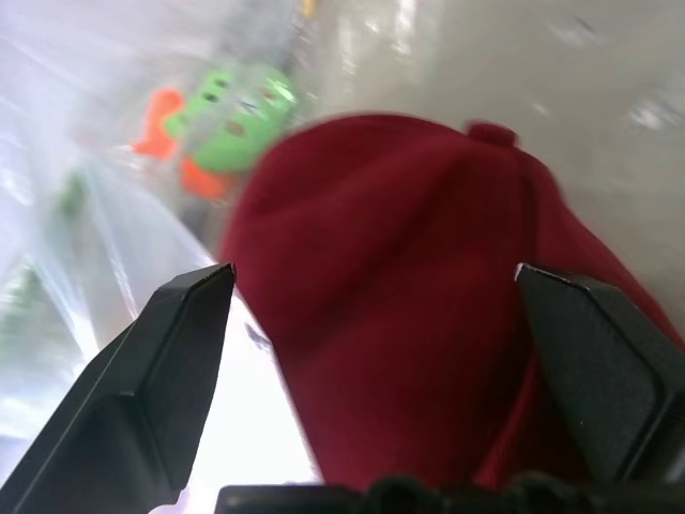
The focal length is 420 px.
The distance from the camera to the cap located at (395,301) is 10.6 centimeters.
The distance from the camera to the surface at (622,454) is 6.7 centimeters.
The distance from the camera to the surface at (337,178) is 12.0 centimeters.
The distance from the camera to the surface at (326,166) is 12.3 centimeters.
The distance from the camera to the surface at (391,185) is 11.1 centimeters.
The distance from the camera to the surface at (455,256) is 10.8 centimeters.
